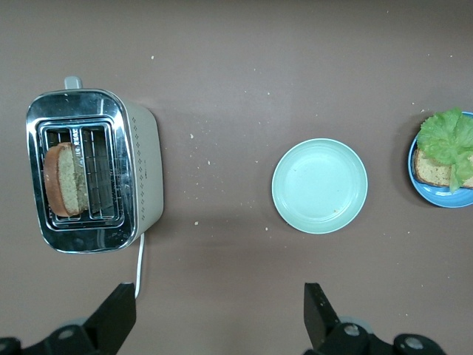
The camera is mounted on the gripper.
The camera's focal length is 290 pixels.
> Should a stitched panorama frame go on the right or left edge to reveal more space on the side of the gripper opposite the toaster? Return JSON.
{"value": "right"}
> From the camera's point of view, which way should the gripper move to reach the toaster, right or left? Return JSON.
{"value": "left"}
